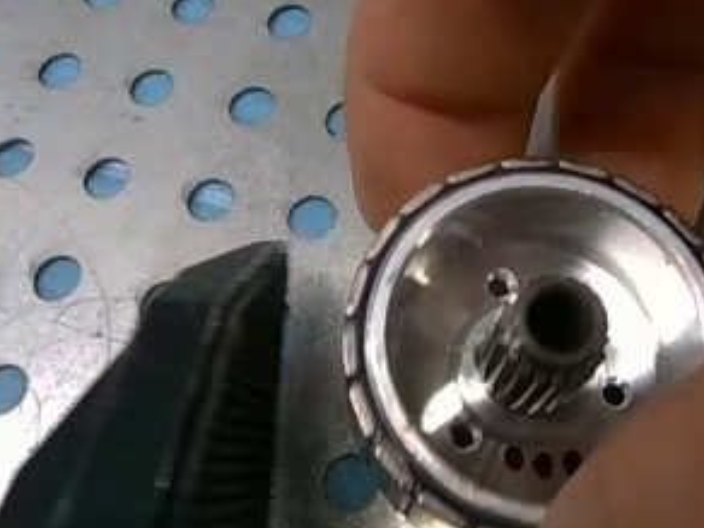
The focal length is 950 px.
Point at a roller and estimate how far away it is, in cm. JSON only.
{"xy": [541, 370], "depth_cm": 8.7}
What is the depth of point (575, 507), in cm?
6.7
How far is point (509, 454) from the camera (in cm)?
8.8
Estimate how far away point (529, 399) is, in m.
0.089
